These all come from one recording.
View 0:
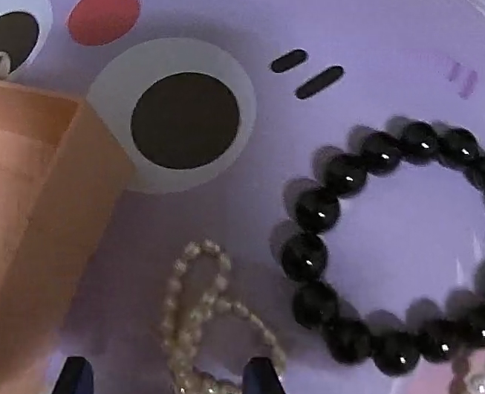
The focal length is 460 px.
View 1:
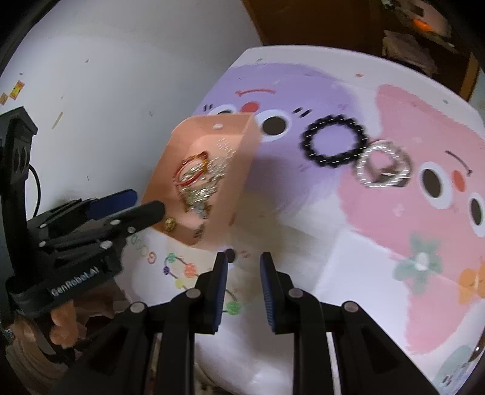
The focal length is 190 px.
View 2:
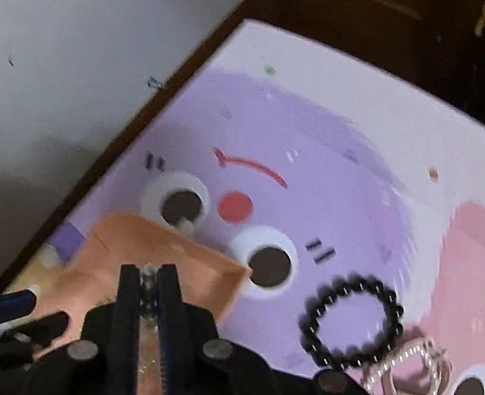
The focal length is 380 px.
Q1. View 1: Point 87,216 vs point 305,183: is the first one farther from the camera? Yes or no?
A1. no

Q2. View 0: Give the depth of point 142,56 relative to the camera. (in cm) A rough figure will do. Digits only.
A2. 17

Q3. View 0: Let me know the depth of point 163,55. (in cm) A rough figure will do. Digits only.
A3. 17

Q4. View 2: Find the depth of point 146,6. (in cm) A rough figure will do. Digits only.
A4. 92

